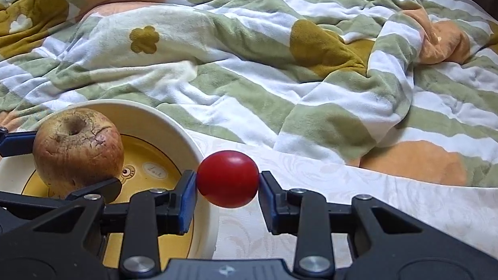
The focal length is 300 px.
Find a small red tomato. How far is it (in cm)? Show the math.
Location: (228, 179)
Edge pixels: (196, 179), (259, 179)
Size in pixels = 259 - 196 = 63 px
True size ≈ 2.8 cm
Distance = focal length * true size / size in pixels = 300 * 2.8 / 63 = 13.3 cm
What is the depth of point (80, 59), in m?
0.573
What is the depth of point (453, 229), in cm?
18.7
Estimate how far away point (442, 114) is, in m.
0.489
